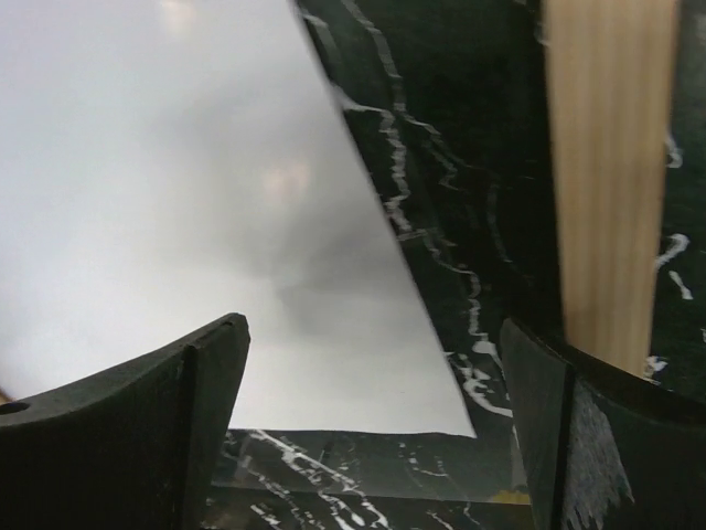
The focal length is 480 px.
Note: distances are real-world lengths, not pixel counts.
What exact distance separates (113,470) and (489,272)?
0.345 feet

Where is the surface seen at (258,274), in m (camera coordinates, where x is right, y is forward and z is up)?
(-0.033, 0.174, -0.003)

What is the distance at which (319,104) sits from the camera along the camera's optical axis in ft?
0.408

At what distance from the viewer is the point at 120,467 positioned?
83mm

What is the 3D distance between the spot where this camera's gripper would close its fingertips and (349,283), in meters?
0.020

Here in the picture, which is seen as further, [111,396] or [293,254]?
[293,254]

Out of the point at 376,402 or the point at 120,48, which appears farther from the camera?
the point at 376,402

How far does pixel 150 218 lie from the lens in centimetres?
17.3

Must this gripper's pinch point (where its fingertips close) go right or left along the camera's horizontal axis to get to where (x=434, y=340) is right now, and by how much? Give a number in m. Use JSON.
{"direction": "right", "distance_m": 0.023}

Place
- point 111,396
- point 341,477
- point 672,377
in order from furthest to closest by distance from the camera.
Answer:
1. point 341,477
2. point 672,377
3. point 111,396

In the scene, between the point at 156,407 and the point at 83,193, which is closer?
the point at 156,407

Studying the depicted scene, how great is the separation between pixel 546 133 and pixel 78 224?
16.7 centimetres

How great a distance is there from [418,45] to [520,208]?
0.160 ft

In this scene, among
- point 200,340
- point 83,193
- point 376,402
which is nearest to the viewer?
point 200,340

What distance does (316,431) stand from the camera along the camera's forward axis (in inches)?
9.28

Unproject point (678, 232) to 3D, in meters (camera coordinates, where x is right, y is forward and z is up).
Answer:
(0.083, 0.114, 0.008)

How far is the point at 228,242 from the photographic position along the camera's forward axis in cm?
16.8

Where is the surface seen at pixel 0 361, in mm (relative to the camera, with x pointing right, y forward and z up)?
(-201, 290, -55)

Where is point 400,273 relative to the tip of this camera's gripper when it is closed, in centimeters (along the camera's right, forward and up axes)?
(1.0, 0.3, 1.7)

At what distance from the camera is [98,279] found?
0.207m

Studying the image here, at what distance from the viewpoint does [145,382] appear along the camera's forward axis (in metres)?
0.093

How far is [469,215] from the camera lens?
0.431 feet

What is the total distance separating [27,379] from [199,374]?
242 millimetres

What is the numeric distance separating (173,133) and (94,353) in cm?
15.6

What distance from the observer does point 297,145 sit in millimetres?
135

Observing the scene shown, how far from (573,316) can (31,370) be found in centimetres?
29.4

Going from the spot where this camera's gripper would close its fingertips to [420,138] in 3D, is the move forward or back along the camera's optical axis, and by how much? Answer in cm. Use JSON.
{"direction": "back", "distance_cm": 2.8}
